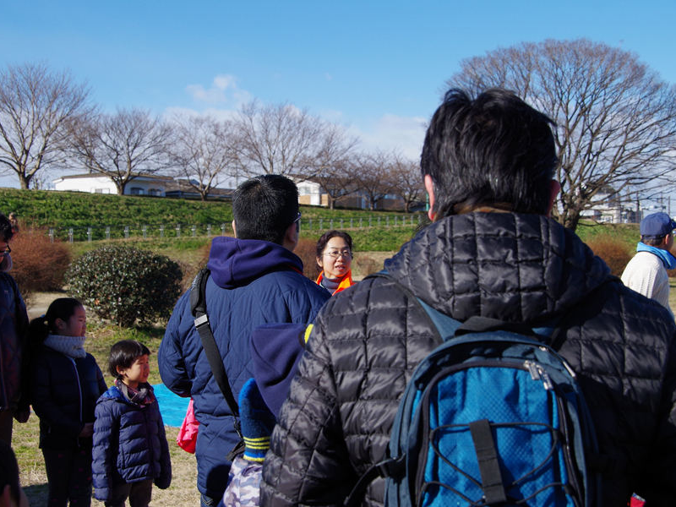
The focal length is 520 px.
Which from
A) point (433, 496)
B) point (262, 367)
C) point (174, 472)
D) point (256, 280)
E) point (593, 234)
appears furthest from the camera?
point (593, 234)

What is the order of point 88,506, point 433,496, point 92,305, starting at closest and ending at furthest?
point 433,496
point 88,506
point 92,305

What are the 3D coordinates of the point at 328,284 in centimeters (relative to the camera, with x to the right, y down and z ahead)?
(-9, 28, 468)

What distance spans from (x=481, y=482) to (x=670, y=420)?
1.40 ft

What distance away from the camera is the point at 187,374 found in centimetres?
233

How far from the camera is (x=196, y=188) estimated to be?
41.7 metres

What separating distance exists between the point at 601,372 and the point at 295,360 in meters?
0.75

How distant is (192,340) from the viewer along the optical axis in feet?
7.25

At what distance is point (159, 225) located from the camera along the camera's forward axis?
27194 mm

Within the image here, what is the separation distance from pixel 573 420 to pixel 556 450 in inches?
2.6

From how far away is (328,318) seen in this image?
3.80 feet

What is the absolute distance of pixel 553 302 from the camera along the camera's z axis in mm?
1017

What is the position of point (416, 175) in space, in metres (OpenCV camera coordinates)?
(6.79, -6.80, 45.57)

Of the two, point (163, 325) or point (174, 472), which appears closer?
point (174, 472)

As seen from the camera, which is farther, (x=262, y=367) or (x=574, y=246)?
(x=262, y=367)

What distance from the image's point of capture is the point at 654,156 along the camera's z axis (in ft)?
70.3

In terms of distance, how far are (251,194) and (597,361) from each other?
61.7 inches

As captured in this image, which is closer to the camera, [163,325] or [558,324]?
[558,324]

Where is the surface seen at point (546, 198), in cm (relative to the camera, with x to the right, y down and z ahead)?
(47, -12, 119)

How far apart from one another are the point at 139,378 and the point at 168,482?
0.67 metres

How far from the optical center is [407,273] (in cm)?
110

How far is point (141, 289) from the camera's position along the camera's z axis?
922 centimetres

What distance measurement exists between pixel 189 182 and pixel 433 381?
4245cm
